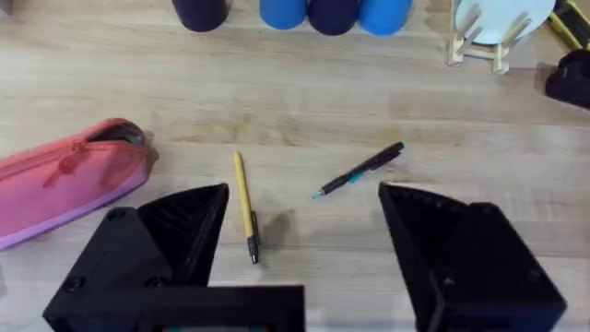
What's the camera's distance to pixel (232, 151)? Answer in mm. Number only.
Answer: 456
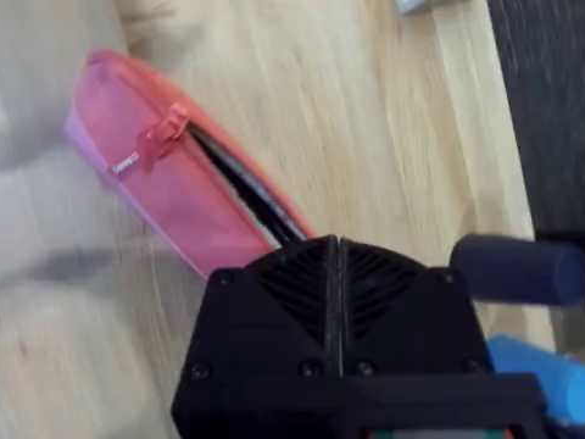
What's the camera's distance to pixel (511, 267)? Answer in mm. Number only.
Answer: 408
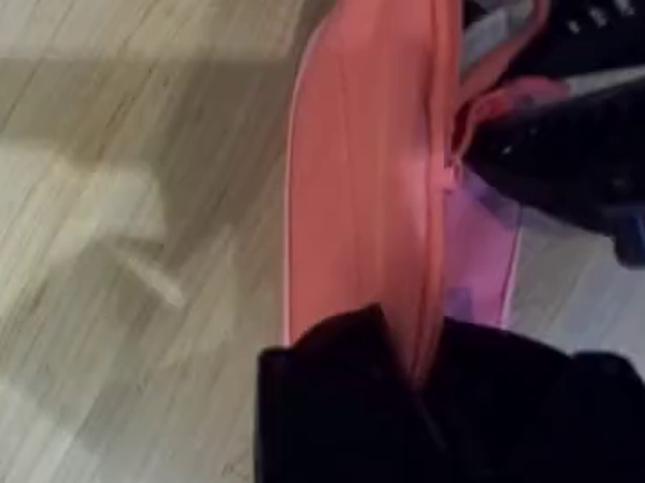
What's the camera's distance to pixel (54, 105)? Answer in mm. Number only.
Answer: 229
